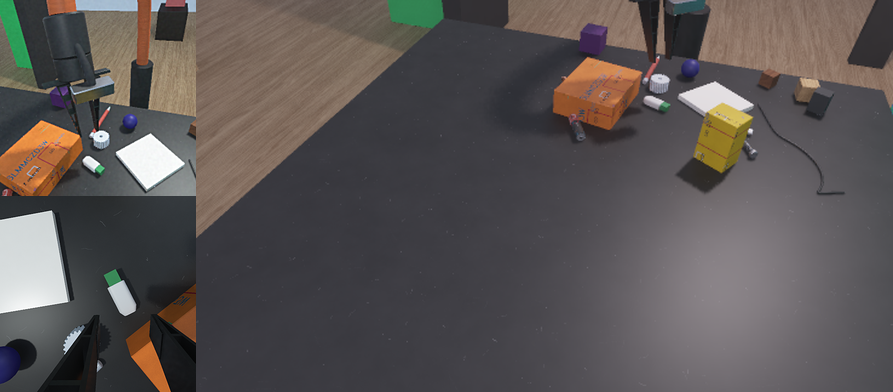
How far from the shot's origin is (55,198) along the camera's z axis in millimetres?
198

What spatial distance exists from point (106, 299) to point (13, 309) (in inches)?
4.40

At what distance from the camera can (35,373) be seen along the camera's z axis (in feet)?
0.685

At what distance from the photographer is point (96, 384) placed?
0.204 m

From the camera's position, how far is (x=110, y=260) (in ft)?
0.644

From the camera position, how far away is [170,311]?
0.174m

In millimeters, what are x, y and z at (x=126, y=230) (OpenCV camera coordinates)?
(34, -77, 193)

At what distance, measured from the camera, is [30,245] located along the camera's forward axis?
0.192 m

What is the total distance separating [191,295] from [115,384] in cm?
14.1

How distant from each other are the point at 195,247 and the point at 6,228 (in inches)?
8.84

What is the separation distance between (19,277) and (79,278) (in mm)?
69

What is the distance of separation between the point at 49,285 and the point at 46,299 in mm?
17

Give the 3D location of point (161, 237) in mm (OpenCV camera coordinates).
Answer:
(76, -69, 191)

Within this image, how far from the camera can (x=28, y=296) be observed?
195 mm

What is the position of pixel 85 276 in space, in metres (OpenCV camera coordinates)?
(-0.015, -0.021, 0.199)

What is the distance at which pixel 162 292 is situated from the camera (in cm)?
19.3

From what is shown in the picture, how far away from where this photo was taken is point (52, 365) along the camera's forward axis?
20.7 centimetres
